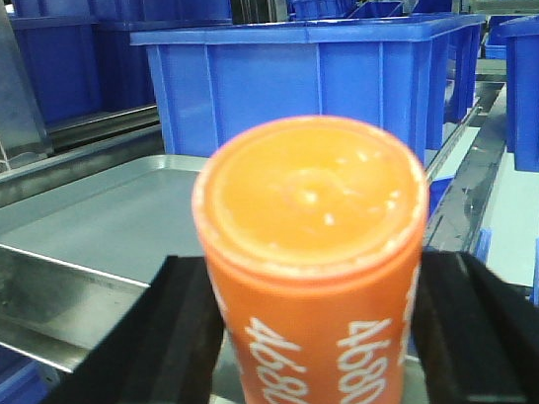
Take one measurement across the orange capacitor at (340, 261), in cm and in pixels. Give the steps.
Physical size ≈ 3.9 cm
Edges: (205, 261), (420, 261)
Size in the image = 420 - 205 = 215 px
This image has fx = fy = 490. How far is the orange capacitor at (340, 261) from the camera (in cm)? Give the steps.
Distance = focal length · physical size / size in the image = 490 · 3.9 / 215 = 8.9 cm
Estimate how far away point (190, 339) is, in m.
0.085
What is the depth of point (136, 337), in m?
0.086
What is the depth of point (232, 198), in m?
0.092
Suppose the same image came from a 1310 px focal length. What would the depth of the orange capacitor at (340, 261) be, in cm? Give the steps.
Distance = focal length · physical size / size in the image = 1310 · 3.9 / 215 = 23.8 cm
